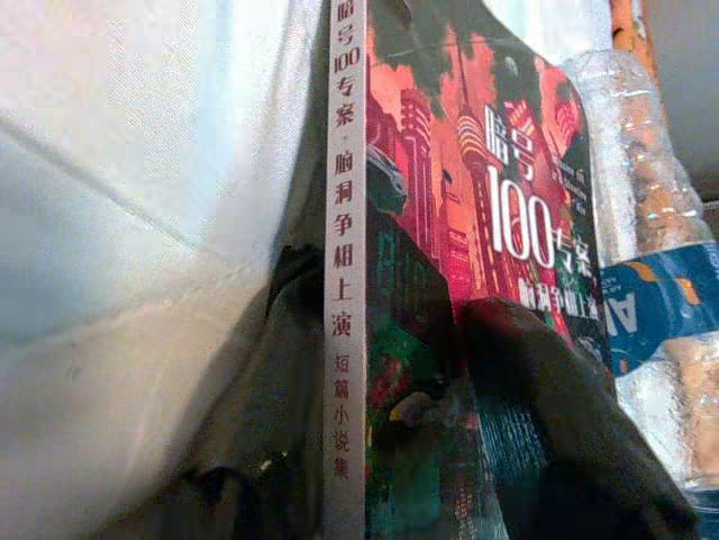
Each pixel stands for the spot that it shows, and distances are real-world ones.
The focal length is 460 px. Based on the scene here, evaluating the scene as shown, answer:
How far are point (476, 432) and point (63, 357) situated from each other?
3.17 inches

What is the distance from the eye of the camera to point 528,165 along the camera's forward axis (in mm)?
151

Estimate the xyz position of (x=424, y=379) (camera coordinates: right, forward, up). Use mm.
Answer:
(11, 89, -20)

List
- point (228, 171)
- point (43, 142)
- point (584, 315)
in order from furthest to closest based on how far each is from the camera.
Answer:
point (584, 315) > point (228, 171) > point (43, 142)

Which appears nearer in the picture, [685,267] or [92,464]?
[92,464]

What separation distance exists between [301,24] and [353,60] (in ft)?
0.068

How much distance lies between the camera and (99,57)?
6.8 cm

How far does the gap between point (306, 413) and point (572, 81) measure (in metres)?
0.201

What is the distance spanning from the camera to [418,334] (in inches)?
3.53

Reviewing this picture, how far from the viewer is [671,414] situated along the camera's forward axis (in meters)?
0.190

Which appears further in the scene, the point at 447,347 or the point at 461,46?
the point at 461,46

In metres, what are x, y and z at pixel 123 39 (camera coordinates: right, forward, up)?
(-0.038, 0.071, 0.037)

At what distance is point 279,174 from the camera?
94 millimetres

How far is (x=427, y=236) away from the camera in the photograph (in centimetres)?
10.0

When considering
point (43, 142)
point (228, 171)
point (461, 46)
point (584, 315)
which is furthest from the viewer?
point (584, 315)

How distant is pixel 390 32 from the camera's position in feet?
0.332

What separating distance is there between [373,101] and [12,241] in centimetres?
6.5

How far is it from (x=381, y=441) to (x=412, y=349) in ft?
0.060

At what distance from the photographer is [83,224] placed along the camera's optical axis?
0.218ft

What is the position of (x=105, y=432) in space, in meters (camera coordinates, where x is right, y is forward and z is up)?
(-0.038, 0.067, -0.023)

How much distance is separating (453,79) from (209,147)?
71 mm

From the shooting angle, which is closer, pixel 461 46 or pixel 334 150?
pixel 334 150

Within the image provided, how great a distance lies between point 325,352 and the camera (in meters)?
0.079
